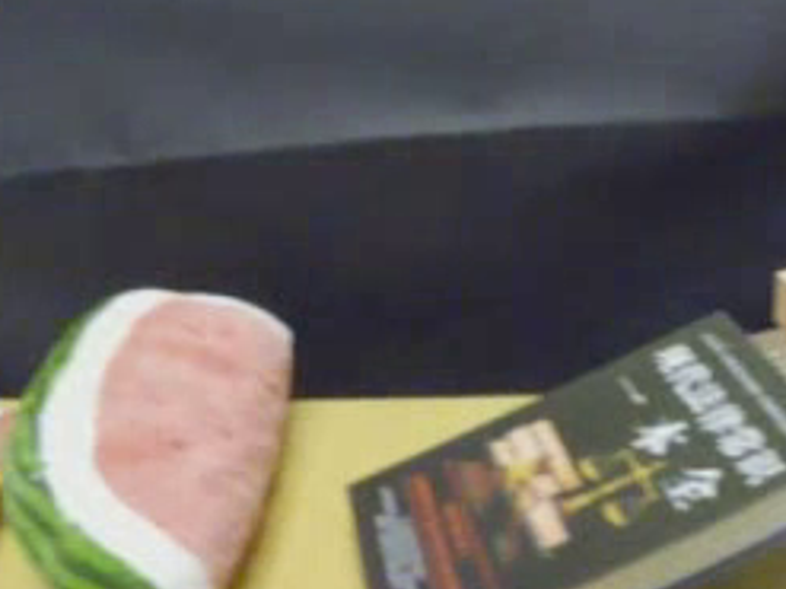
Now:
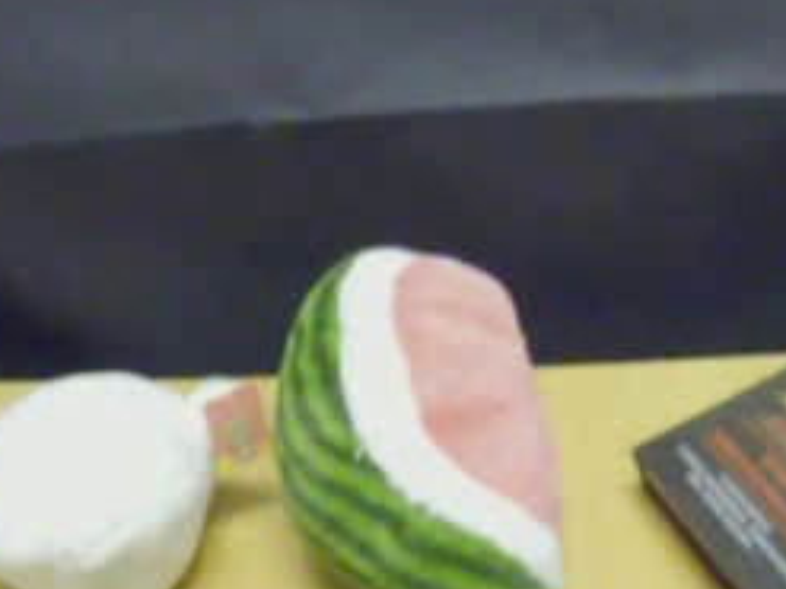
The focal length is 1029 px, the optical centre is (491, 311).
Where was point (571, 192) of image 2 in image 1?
[388, 229]
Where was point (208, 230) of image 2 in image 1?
[53, 269]
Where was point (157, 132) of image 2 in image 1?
[8, 178]
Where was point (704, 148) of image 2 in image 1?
[509, 183]
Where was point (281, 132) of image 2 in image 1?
[109, 177]
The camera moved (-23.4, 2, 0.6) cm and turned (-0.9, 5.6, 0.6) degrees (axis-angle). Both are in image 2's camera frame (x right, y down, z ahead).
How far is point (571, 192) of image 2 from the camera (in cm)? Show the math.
In image 1: (388, 229)
Lens distortion: too large to triangulate
Depth by eye ≈ 79.9 cm
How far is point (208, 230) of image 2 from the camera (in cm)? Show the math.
In image 1: (53, 269)
Lens distortion: too large to triangulate
Depth by eye ≈ 79.3 cm
